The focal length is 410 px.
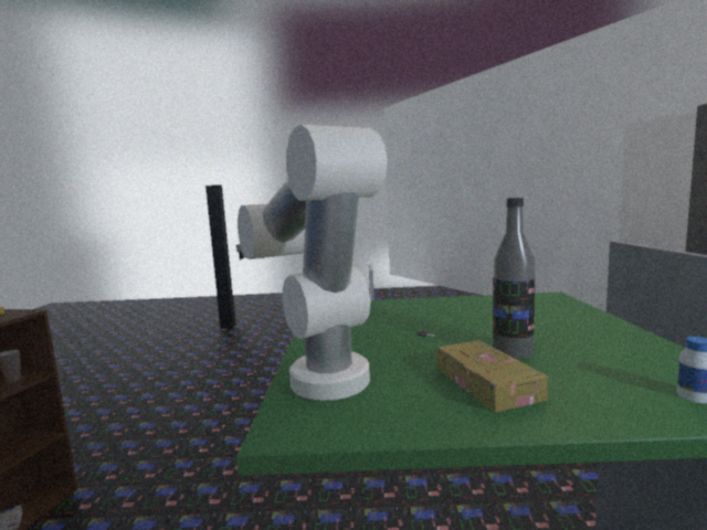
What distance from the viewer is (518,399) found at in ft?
1.956

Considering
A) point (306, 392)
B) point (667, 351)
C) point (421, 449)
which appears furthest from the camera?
point (667, 351)

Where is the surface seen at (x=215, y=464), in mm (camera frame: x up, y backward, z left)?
(-936, -1914, 645)

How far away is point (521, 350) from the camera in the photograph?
771mm

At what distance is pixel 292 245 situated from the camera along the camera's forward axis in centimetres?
76.8

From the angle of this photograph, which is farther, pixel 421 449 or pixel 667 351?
pixel 667 351

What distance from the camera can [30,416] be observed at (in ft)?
5.805

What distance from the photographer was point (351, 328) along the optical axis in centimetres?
100.2

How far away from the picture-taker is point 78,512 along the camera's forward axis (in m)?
1.648

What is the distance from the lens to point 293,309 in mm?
663

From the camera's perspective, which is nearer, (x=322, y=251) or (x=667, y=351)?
(x=322, y=251)

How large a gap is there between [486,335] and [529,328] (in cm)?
14.9

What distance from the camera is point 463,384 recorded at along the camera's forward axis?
66.4 cm

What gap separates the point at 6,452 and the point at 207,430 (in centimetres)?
84.9

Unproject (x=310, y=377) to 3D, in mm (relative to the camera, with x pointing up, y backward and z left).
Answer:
(-180, -654, 68)

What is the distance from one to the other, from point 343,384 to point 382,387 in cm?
8.0

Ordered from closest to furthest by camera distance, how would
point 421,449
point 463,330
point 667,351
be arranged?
point 421,449 → point 667,351 → point 463,330

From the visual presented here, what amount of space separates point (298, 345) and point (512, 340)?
443 mm

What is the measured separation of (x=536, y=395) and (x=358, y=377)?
26.9 cm

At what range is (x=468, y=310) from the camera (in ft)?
3.622

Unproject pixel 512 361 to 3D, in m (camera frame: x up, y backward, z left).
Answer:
(-0.157, -0.664, -0.258)

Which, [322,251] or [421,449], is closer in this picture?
[421,449]

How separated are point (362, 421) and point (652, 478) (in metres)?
1.018
